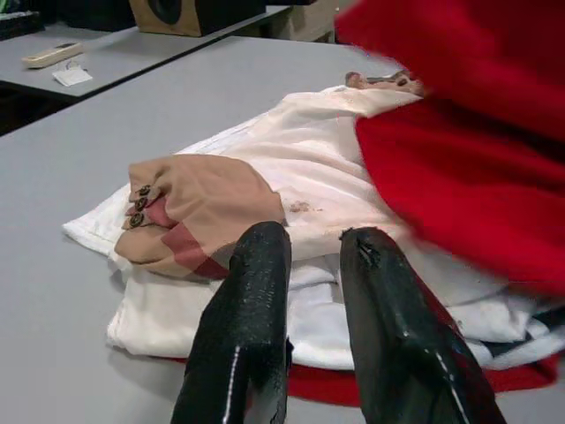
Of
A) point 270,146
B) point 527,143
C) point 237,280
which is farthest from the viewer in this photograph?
point 270,146

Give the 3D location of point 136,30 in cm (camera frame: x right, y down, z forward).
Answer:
(-39.2, -47.5, 91.3)

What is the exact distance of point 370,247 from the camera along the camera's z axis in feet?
0.255

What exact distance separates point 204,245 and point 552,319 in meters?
0.195

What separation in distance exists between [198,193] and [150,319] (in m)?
0.082

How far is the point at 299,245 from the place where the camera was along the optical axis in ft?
0.644

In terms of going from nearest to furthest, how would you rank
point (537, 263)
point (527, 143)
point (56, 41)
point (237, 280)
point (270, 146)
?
point (237, 280) < point (537, 263) < point (527, 143) < point (270, 146) < point (56, 41)

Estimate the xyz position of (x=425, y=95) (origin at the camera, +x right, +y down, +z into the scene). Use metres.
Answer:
(0.098, -0.085, 0.257)

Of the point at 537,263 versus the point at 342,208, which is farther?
the point at 342,208

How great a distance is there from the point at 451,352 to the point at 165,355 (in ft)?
0.613

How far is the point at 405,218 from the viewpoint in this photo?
194mm

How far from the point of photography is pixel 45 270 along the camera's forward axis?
0.960 ft

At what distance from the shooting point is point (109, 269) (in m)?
0.289

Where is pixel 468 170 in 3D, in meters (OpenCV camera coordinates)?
(0.105, -0.026, 0.210)

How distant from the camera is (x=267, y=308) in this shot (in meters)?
0.063

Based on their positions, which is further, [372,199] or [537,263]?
[372,199]

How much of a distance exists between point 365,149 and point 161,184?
0.140 metres

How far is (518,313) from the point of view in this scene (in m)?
0.188

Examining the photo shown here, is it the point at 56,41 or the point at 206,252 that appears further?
the point at 56,41

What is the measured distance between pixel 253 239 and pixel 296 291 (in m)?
0.127

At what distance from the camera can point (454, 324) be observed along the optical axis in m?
0.064

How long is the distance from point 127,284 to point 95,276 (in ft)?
0.199

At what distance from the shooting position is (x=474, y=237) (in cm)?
16.7
